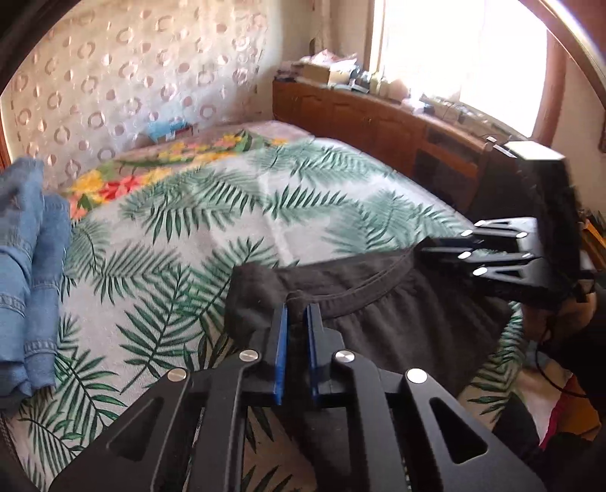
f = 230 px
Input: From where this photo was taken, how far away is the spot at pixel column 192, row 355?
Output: about 0.141 m
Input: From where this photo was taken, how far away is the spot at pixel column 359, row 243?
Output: about 0.226 m
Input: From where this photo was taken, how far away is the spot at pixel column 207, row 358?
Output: about 0.142 m
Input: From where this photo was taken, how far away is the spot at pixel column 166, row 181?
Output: about 0.293 m
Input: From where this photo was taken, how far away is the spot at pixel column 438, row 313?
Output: about 0.159 m
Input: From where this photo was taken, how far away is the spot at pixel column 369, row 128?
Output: about 1.279 m
